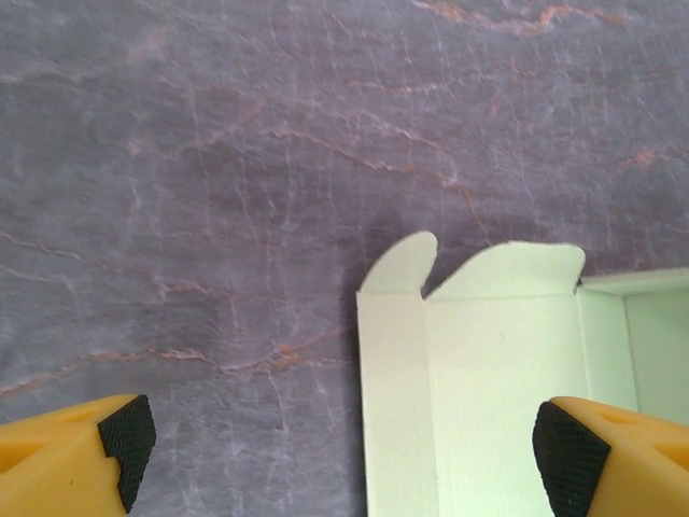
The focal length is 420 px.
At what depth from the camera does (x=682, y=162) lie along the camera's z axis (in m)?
0.29

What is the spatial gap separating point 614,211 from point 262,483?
0.26 meters

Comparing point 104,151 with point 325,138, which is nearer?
point 104,151

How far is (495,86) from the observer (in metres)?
0.24

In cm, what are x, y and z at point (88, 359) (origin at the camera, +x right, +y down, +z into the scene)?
(-9.3, 3.7, 15.6)

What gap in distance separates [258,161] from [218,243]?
0.138 ft

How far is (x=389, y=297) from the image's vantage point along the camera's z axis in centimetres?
19.8

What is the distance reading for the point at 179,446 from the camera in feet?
0.53

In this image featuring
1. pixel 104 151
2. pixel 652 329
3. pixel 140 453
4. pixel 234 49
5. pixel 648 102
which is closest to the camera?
pixel 140 453

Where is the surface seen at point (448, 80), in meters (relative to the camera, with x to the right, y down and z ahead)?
(0.060, -0.099, 0.233)

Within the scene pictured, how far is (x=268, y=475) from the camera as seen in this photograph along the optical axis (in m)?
0.17

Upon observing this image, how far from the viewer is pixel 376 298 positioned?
0.20 meters

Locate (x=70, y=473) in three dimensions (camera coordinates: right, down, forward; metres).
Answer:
(-0.043, 0.034, 0.067)

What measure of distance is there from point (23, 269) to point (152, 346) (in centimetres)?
5.3

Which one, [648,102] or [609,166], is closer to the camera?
[609,166]

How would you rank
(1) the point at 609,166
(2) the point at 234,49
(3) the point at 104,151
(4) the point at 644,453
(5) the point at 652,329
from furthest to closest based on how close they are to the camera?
(1) the point at 609,166 > (5) the point at 652,329 > (2) the point at 234,49 > (3) the point at 104,151 > (4) the point at 644,453

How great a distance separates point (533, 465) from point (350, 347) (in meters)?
0.12

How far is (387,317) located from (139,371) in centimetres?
10.5

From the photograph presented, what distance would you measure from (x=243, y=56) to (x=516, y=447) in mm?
232

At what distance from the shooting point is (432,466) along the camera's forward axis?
19.5cm

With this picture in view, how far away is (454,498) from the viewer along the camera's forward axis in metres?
0.20

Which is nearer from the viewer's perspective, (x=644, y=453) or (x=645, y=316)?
(x=644, y=453)

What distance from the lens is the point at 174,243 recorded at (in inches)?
6.79
